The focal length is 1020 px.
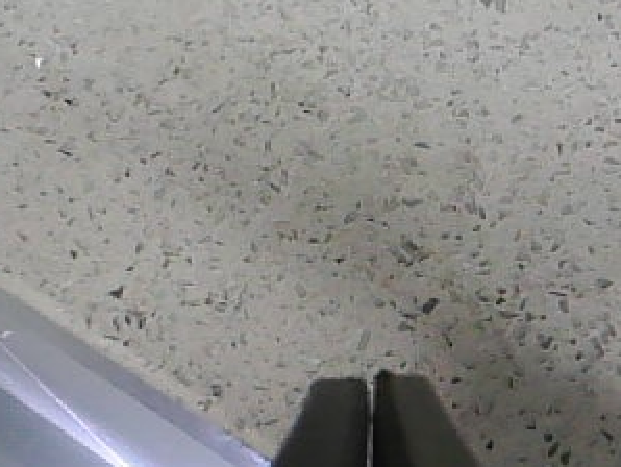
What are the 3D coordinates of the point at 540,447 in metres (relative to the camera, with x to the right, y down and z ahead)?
(0.044, 0.041, 0.195)

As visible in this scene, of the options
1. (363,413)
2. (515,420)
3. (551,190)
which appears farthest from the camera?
(551,190)

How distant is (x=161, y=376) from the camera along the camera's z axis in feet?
0.693

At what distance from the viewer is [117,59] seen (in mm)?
250

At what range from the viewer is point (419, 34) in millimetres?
244

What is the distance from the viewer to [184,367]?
0.211 m

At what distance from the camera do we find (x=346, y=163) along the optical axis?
0.753ft

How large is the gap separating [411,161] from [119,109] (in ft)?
0.230

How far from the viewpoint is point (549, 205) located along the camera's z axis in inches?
8.62

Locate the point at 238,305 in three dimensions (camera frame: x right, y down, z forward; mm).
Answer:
(-15, 15, 216)

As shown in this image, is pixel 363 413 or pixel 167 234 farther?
pixel 167 234

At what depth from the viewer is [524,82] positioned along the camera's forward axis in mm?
235

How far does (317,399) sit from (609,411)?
0.108 m

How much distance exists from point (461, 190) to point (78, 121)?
0.091m

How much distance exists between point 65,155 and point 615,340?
0.128 meters

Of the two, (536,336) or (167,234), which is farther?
(167,234)

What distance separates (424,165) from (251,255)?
0.043 m

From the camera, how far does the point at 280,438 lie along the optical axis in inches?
7.95

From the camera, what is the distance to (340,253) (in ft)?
0.719

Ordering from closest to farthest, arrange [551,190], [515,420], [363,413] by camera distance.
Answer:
[363,413] → [515,420] → [551,190]

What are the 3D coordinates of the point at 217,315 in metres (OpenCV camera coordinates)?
(-0.019, 0.017, 0.216)

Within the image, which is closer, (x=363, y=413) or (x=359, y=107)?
(x=363, y=413)
